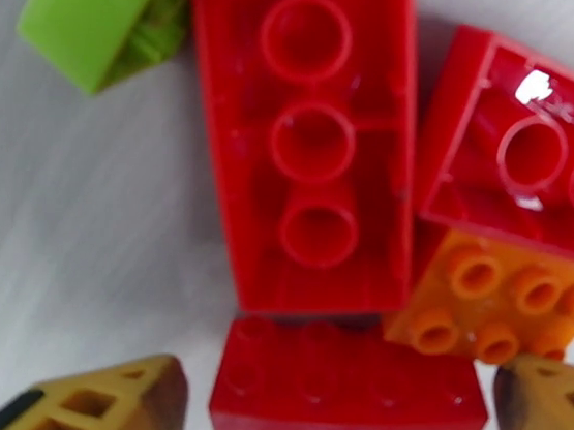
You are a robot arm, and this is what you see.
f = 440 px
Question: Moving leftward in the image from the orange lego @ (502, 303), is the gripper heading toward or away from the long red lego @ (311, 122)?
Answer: toward

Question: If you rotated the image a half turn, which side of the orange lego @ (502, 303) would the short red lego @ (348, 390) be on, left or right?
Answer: right

